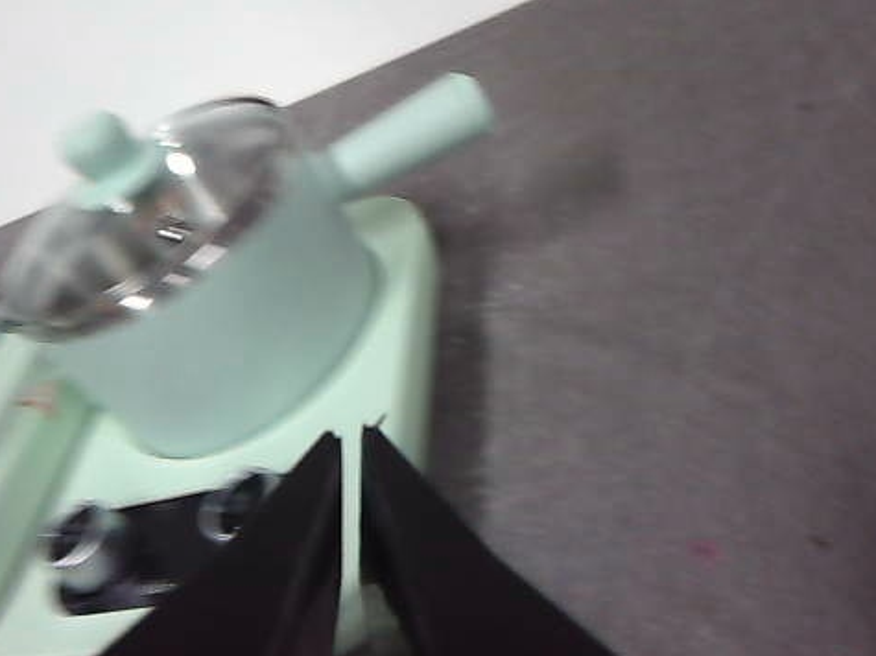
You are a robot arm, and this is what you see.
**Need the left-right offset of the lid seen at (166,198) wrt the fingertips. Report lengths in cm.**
left by 8

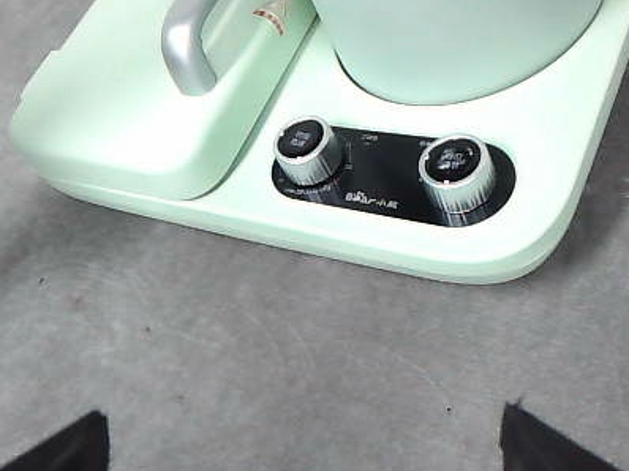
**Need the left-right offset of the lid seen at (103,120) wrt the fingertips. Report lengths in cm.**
left by 12

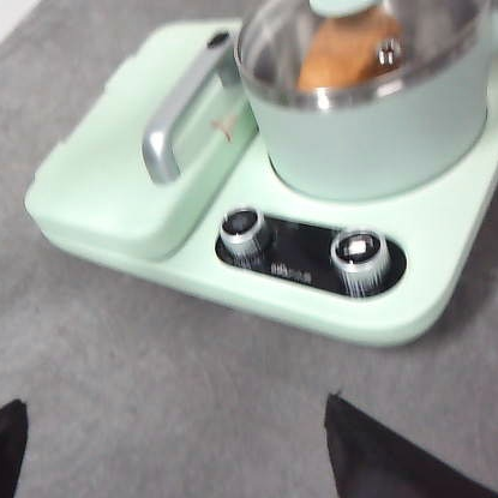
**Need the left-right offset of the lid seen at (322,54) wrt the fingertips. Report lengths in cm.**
right by 9

